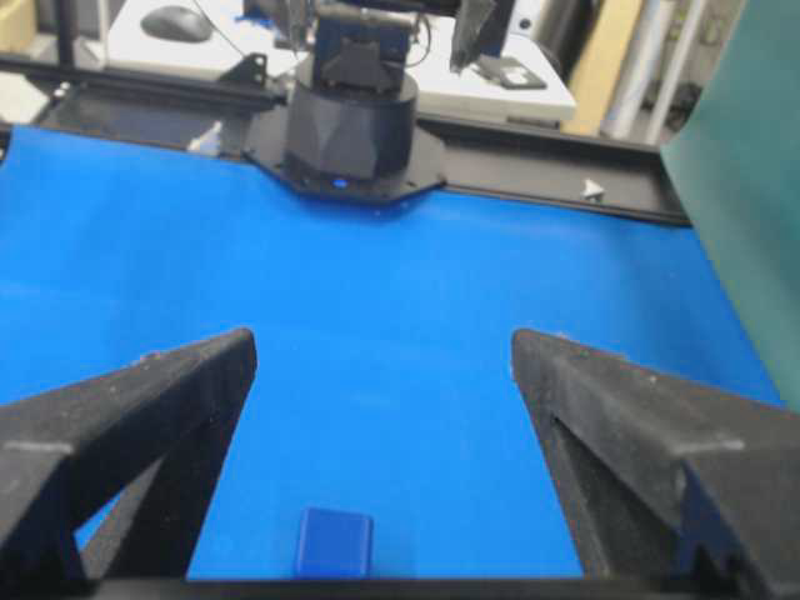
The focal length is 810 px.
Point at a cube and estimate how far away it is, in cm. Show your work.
Position in the image: (335, 541)
Edge pixels: (297, 542), (371, 548)
Apparent size = √((371 - 297)² + (548 - 542)²) = 74 px
Actual size ≈ 3.8 cm
Distance = focal length · actual size / apparent size = 810 · 3.8 / 74 = 41.6 cm
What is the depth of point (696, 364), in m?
0.647
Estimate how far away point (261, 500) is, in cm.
47.1
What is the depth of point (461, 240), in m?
0.731
